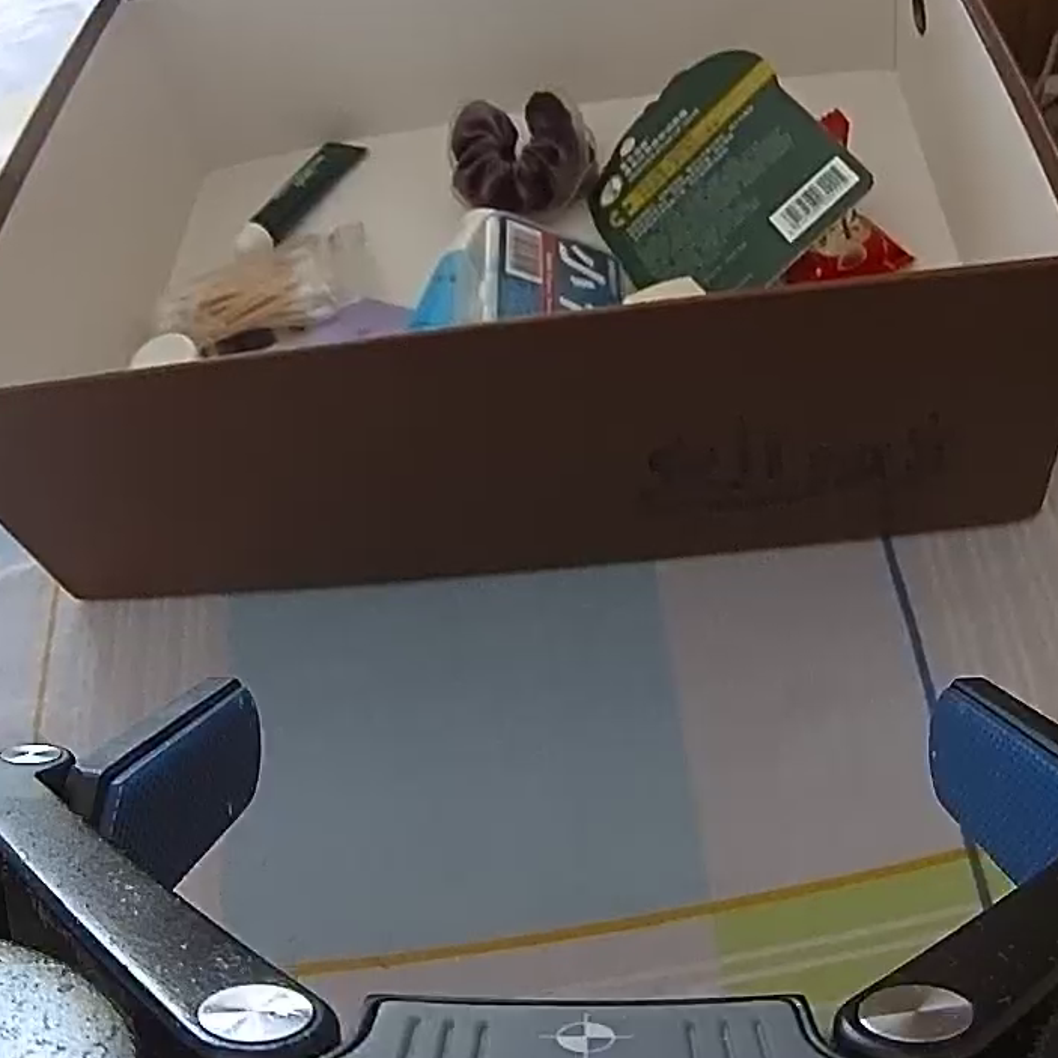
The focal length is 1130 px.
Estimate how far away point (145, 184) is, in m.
0.460
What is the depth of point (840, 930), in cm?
27.8
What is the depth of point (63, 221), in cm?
39.4
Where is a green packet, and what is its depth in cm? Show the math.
Pixel: (724, 176)
Edge pixels: (628, 272), (801, 105)
Size in pixels = √((801 - 628)² + (272 - 105)²) = 240 px
True size ≈ 8.8 cm
Depth = focal length × true size / size in pixels = 1130 × 8.8 / 240 = 41.4 cm
